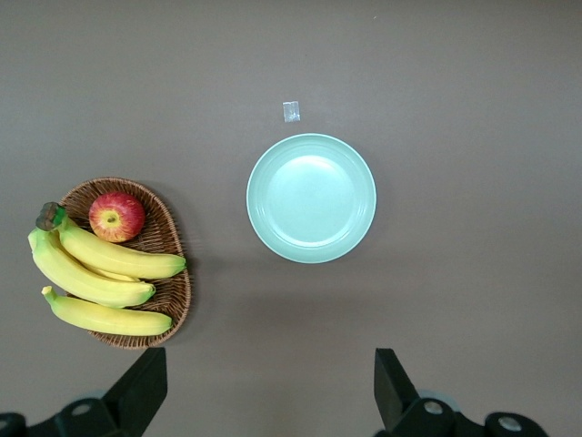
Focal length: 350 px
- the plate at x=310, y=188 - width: 0.197 m
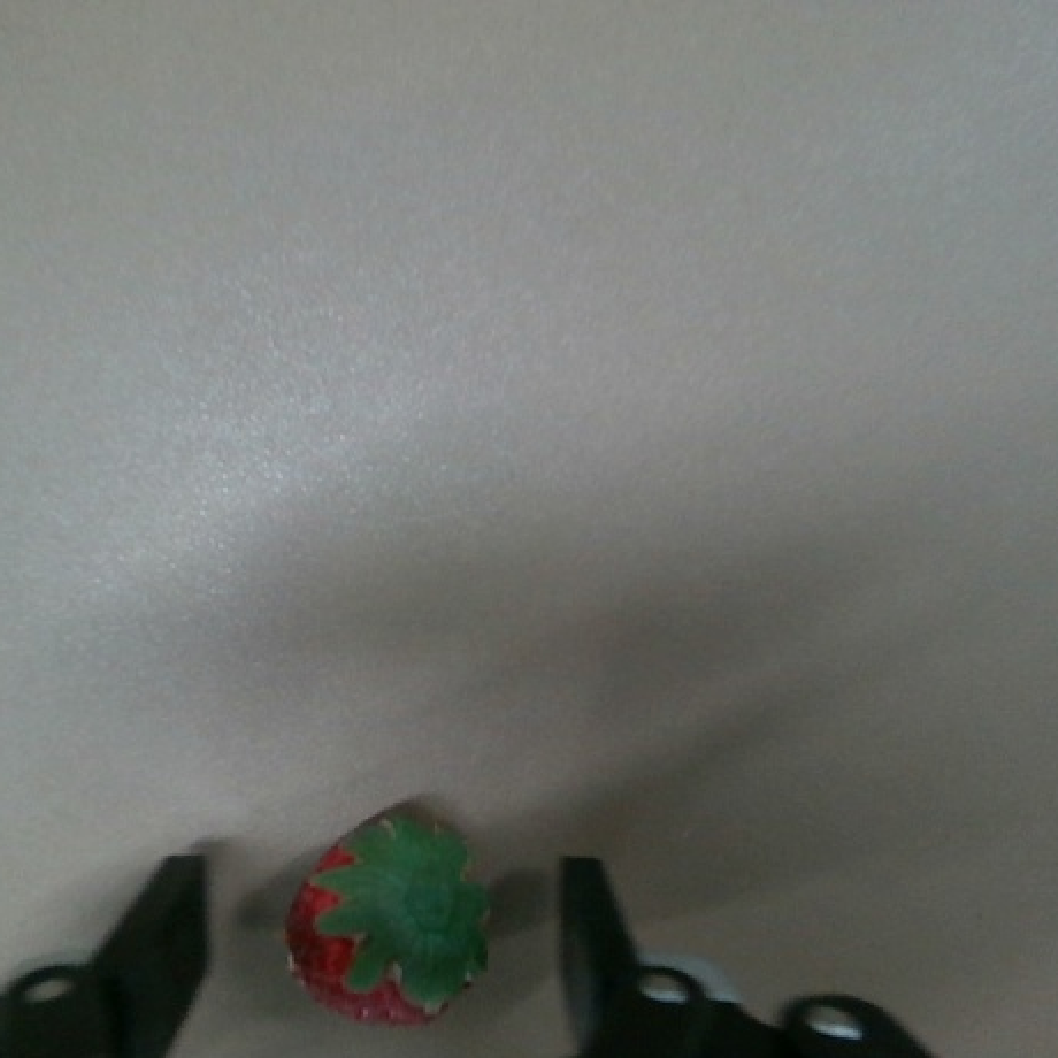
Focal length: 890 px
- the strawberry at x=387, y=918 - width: 0.034 m
